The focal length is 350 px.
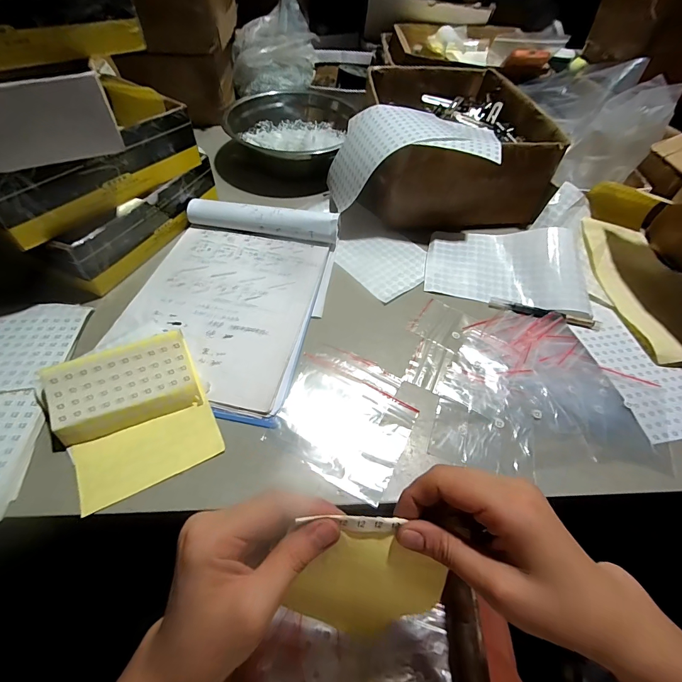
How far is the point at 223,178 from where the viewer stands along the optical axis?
620 millimetres

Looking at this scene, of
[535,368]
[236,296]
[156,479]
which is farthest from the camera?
[236,296]

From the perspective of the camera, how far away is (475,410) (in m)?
0.372

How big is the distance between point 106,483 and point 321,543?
21.8 cm

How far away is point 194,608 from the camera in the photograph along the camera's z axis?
18.7 centimetres

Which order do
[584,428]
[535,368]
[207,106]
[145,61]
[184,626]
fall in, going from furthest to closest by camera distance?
[207,106], [145,61], [535,368], [584,428], [184,626]

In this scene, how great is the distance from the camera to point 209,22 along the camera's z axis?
585 millimetres

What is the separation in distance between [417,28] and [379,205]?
1.834 ft

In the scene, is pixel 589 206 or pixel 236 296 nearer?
pixel 236 296

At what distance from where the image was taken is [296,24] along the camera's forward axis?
27.49 inches

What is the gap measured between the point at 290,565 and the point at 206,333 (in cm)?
27.6

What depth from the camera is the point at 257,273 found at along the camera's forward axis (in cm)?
46.7

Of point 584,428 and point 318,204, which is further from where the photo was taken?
point 318,204

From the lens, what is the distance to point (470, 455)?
344 millimetres

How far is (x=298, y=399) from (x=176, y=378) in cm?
12.3

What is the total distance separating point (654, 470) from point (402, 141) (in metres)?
0.457

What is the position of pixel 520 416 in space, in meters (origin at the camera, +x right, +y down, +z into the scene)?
(0.189, 0.080, 0.369)

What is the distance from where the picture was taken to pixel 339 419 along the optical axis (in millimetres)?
358

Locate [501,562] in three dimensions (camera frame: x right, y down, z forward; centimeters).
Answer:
(9.2, 12.7, 20.0)

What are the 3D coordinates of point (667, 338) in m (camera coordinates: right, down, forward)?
(0.398, -0.003, 0.426)

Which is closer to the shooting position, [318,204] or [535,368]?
[535,368]

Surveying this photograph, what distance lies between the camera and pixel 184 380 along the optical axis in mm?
347

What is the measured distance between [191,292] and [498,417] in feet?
1.273
